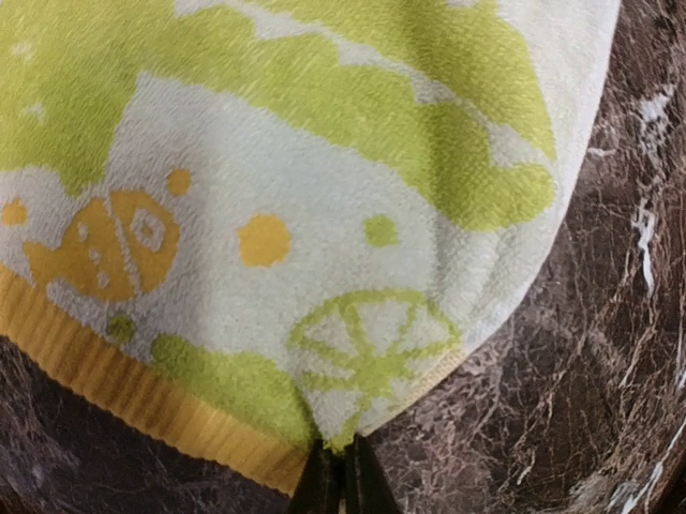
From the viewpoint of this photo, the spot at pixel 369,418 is 9 cm away.
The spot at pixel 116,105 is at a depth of 8 cm.
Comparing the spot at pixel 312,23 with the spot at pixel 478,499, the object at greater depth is the spot at pixel 478,499.
